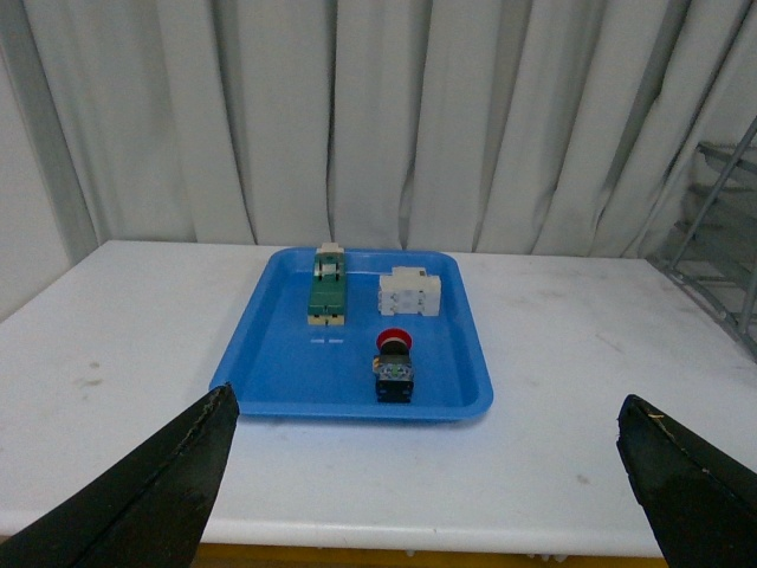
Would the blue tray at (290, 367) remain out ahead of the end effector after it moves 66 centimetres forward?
No
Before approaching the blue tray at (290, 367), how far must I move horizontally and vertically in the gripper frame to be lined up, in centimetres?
Shift 10.3 centimetres to the left and 25.6 centimetres down.
